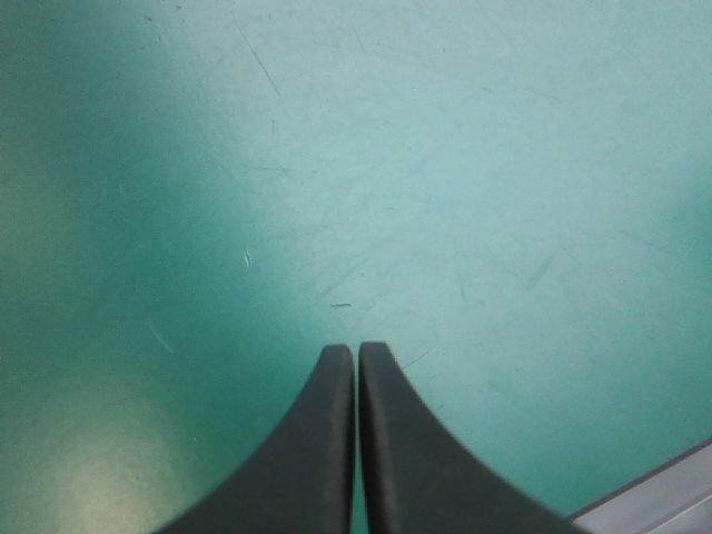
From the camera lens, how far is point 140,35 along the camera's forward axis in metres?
0.293

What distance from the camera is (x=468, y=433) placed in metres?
0.253

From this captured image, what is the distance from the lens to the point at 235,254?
0.881ft

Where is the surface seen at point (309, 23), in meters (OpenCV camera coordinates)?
(-0.022, -0.116, 0.297)

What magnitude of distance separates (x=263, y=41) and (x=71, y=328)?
0.566 feet

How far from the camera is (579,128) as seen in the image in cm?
28.7

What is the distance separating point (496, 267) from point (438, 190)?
1.88 inches

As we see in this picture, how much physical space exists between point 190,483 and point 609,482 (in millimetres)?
187

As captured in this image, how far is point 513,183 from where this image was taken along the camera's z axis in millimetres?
280

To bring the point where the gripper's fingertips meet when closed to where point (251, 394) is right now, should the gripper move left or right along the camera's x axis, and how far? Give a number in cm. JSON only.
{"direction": "left", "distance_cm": 4.7}

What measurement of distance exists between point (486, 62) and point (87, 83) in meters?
0.209

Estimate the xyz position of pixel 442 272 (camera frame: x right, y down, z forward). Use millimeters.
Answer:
(44, 16, 269)

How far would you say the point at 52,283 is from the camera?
10.36 inches

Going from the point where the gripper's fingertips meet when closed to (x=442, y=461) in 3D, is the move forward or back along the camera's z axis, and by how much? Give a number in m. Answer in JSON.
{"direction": "back", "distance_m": 0.047}

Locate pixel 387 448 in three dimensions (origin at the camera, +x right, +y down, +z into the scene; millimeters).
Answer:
(5, 29, 77)

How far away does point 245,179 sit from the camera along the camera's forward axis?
27.7cm

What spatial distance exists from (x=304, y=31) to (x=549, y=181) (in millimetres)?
151

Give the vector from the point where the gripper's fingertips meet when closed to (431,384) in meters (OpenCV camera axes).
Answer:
(0.035, 0.036, 0.137)

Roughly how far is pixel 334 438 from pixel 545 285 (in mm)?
213

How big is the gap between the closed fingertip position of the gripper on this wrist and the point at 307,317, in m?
0.145

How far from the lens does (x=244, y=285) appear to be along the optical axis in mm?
265

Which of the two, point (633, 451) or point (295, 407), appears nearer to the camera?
point (295, 407)

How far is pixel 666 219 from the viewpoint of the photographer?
27.8 cm

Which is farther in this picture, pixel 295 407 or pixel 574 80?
pixel 574 80

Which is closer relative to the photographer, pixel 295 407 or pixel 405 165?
pixel 295 407
